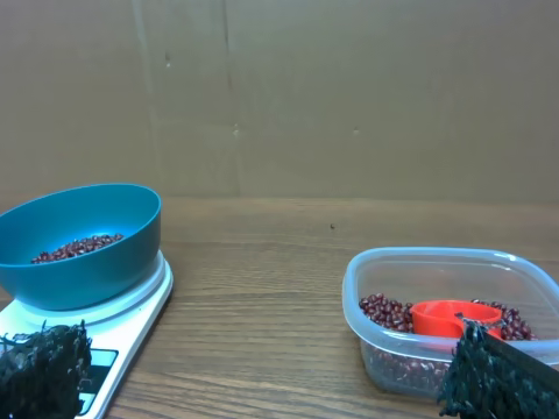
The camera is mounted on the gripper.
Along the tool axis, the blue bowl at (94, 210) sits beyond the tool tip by 32.3 cm.
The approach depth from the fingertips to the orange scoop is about 14.4 cm.
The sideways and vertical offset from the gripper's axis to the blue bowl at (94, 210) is 21.0 cm left and 11.3 cm down.
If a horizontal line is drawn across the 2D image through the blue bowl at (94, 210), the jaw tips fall below it.
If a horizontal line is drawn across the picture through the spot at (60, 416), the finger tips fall above it.
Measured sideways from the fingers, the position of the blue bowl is 21.0 cm left.
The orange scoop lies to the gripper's right.
